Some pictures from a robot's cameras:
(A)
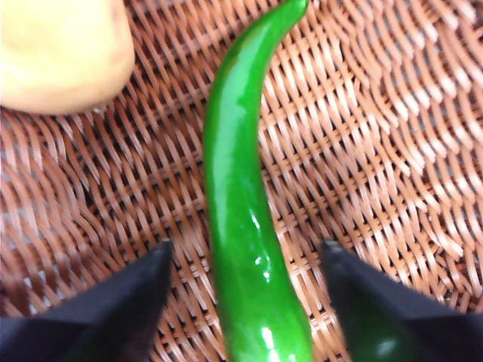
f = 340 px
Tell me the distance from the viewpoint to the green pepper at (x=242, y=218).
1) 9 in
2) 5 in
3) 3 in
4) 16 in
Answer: 2) 5 in
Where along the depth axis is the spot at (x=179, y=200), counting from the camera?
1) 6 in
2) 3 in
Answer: 1) 6 in
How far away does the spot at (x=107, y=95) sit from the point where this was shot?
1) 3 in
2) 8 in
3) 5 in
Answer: 3) 5 in
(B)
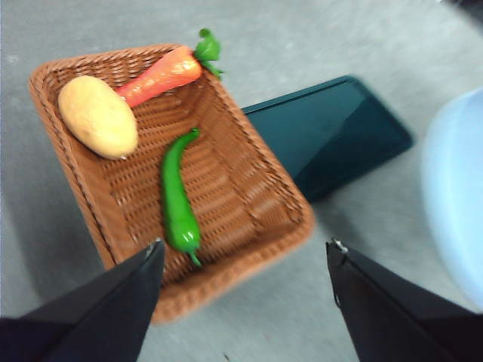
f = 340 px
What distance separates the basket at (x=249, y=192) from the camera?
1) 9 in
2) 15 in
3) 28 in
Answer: 2) 15 in
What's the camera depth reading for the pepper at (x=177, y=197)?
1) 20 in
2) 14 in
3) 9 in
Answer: 2) 14 in
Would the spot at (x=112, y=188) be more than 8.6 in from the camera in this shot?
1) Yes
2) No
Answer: 1) Yes
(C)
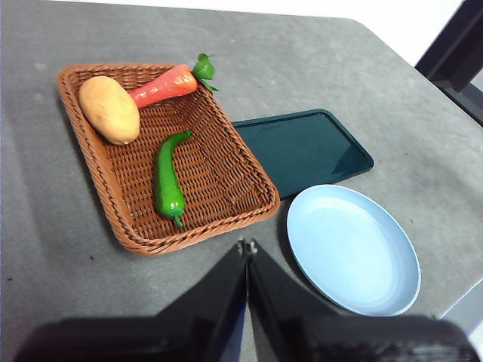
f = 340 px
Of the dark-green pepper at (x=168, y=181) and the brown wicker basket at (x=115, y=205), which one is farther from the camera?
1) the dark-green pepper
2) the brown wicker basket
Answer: 1) the dark-green pepper
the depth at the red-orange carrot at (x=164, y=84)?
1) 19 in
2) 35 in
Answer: 1) 19 in
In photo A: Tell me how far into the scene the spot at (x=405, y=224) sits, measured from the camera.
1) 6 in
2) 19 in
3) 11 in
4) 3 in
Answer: 1) 6 in
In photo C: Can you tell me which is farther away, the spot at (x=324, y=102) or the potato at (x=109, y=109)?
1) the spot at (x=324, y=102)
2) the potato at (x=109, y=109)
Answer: 1) the spot at (x=324, y=102)
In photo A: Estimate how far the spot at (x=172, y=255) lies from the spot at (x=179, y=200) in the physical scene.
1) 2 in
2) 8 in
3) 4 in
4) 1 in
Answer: 4) 1 in
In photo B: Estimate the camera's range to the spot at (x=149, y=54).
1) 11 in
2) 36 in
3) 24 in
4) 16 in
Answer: 4) 16 in
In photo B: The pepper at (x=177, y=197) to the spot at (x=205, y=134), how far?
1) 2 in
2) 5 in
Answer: 2) 5 in
